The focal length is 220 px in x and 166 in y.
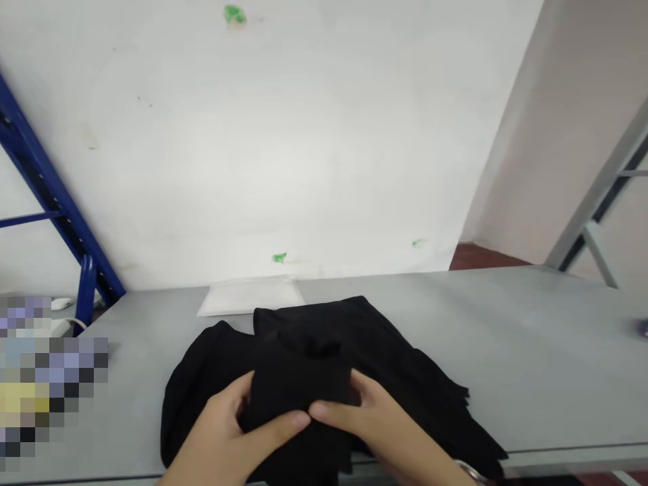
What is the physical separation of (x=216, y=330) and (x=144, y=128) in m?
0.483

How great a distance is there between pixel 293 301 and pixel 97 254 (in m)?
0.478

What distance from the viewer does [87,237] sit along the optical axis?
1.205 ft

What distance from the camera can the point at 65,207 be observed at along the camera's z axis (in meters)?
0.323

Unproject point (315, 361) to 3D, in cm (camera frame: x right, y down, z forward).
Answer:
(-0.9, 12.7, 17.8)

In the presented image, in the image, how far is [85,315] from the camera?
0.362m

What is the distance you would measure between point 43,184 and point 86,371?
17.62 inches

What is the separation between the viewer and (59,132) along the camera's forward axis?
0.277 meters

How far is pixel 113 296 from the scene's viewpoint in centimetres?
43.9

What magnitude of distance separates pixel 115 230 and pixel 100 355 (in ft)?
1.045

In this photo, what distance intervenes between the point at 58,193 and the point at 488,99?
0.827 m

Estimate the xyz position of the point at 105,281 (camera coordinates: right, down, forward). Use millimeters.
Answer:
(-542, 128, 424)

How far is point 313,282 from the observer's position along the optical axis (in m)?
0.557

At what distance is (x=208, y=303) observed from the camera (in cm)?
39.6

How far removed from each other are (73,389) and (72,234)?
380mm

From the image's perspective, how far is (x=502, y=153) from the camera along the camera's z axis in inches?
92.55

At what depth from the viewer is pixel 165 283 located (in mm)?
463

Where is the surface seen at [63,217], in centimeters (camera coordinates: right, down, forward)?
(-53.1, -7.1, 32.5)

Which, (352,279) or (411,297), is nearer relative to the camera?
(411,297)
